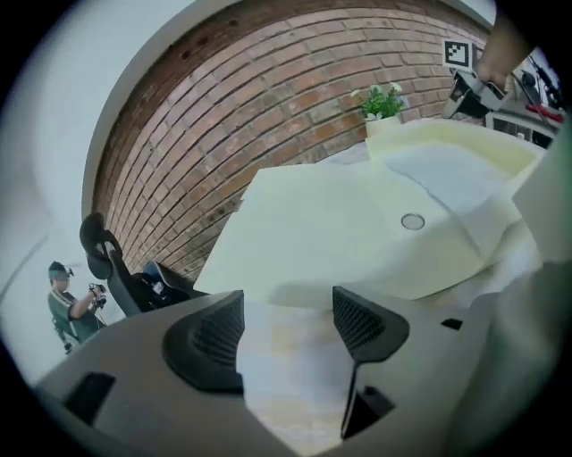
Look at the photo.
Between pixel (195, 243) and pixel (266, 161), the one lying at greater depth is pixel (195, 243).
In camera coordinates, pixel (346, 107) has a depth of 34.8 centimetres.
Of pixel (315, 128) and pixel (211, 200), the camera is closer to pixel (315, 128).
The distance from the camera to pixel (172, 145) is 37.8 centimetres.
